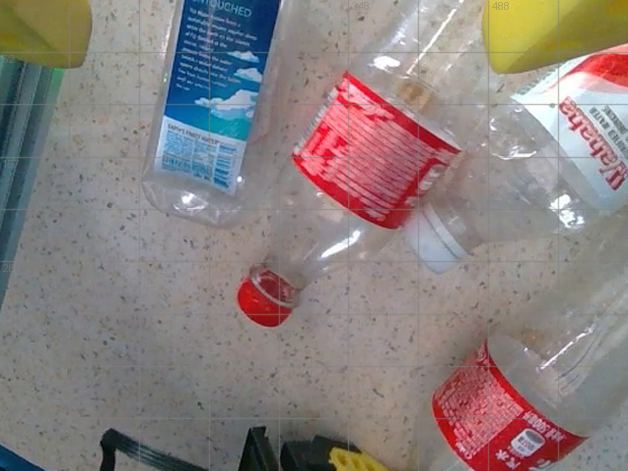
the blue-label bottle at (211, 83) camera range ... 22 cm
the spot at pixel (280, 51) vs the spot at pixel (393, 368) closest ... the spot at pixel (280, 51)
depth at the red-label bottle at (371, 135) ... 21 cm
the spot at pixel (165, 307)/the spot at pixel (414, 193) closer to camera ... the spot at pixel (414, 193)
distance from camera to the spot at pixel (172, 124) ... 23 cm
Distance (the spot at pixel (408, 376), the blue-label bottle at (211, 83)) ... 20 cm
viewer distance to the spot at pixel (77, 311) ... 33 cm
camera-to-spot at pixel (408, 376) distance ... 30 cm
